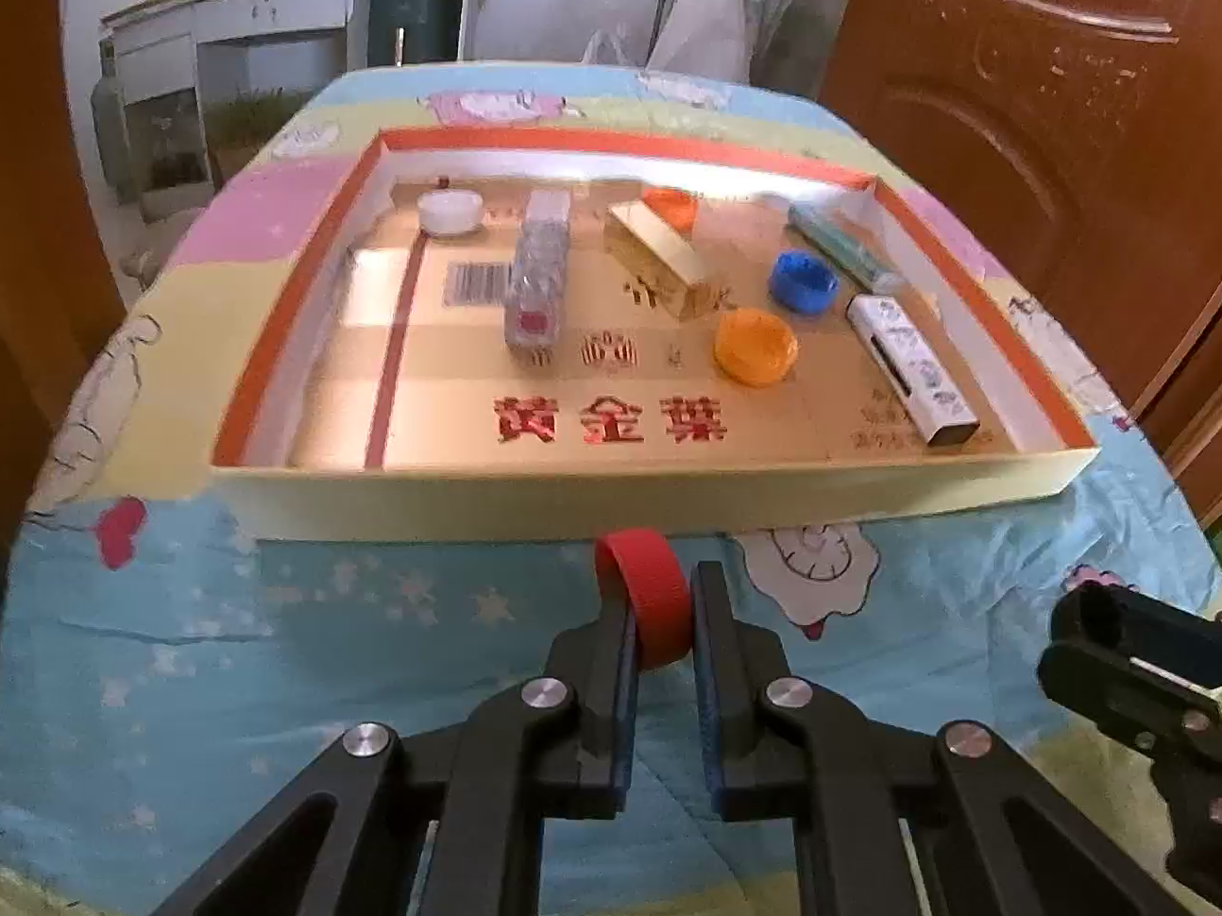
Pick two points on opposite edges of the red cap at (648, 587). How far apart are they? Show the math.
Physical size ≈ 2.8 cm
Edges: (624, 530), (678, 659)
Size in pixels = √((678 − 624)² + (659 − 530)²) = 140 px
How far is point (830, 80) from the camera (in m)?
0.925
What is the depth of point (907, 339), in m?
0.233
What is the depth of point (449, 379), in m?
0.184
